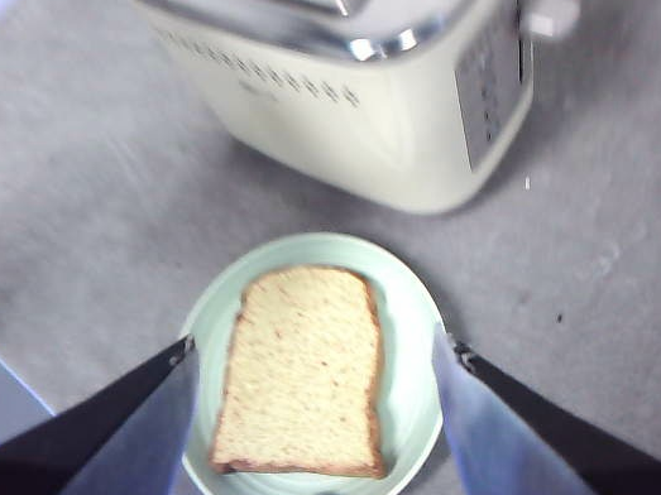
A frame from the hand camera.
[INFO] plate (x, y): (411, 320)
